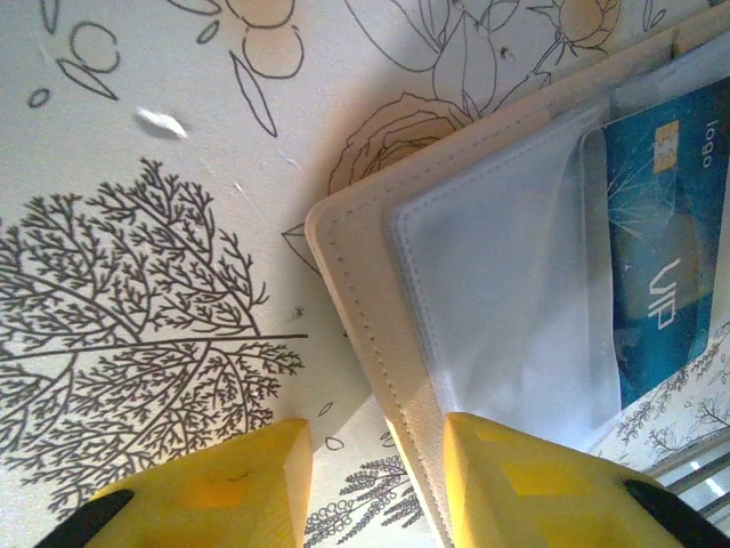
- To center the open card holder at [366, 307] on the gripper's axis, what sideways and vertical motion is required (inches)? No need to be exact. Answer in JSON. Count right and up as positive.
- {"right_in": 0, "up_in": 1}
